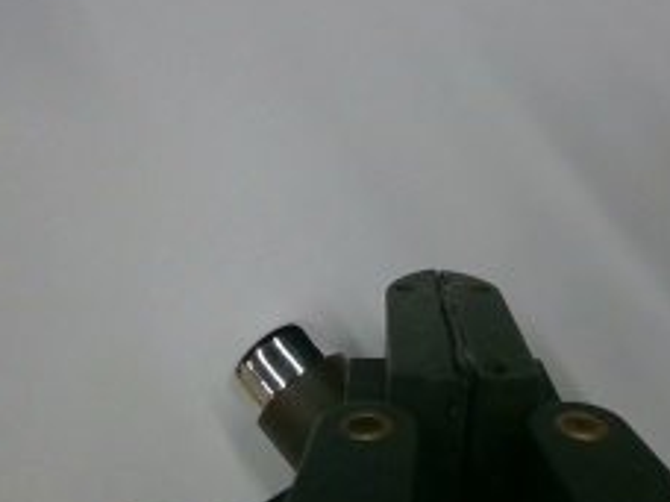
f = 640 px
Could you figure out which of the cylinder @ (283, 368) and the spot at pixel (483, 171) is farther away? the spot at pixel (483, 171)
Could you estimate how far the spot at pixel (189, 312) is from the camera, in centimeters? 13.5 cm
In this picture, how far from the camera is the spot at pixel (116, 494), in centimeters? 12.0 cm
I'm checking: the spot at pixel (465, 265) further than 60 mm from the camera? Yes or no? yes
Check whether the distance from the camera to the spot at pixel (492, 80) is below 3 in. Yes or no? no
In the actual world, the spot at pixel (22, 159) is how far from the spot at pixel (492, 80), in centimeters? 11.2 cm
